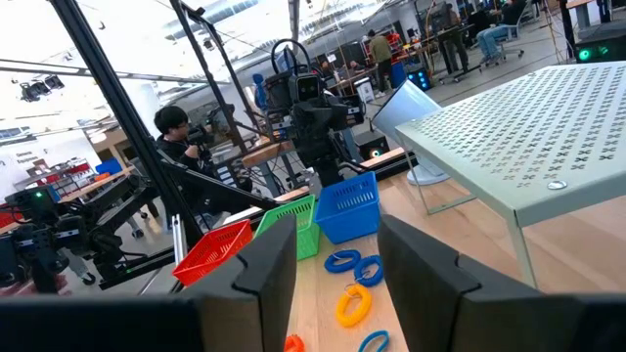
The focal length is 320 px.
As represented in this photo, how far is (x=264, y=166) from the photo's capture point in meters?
2.04

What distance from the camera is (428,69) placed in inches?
186.12

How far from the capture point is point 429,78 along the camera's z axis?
4.74 metres

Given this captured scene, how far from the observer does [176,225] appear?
2.398 feet

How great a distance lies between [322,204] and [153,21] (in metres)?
4.43

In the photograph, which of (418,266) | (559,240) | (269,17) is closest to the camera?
(418,266)

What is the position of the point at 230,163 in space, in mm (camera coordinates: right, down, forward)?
(-541, -68, 2110)

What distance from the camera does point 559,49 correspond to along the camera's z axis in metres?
3.61

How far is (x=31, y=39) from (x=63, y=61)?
1.044ft

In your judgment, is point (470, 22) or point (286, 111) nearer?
point (286, 111)

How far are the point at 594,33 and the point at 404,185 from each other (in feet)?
11.06

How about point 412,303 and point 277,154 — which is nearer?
point 412,303

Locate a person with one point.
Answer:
[176, 132]

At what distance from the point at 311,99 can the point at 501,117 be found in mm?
331

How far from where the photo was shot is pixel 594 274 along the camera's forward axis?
0.29 meters

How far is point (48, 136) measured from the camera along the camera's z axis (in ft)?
12.32

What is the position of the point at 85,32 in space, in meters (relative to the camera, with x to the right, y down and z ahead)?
(-0.451, -0.281, 0.627)

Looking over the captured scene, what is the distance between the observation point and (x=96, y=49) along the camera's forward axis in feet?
2.11
